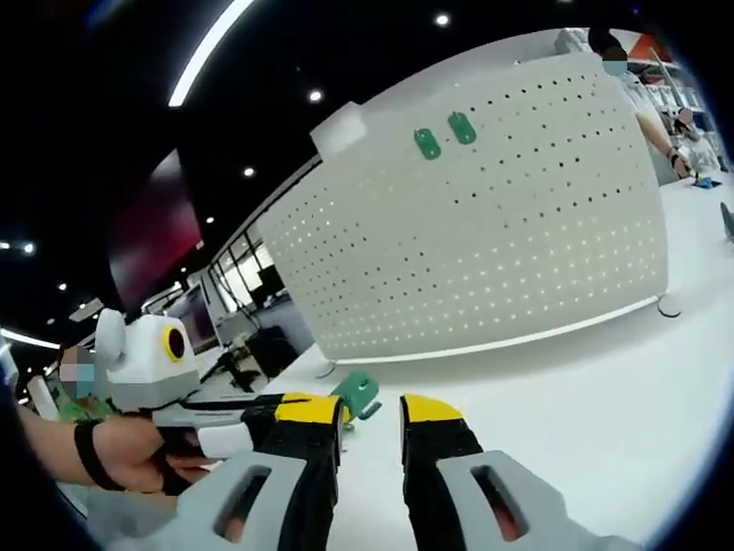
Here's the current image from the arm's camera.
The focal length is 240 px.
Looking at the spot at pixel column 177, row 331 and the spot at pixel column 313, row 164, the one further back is the spot at pixel column 313, row 164.
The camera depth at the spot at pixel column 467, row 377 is 315 millimetres.
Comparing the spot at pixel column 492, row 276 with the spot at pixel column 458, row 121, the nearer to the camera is the spot at pixel column 458, row 121.
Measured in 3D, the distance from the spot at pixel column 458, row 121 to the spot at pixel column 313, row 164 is 3941 millimetres.
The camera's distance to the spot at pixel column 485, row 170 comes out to 255 millimetres.
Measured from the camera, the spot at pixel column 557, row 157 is 200 millimetres away.
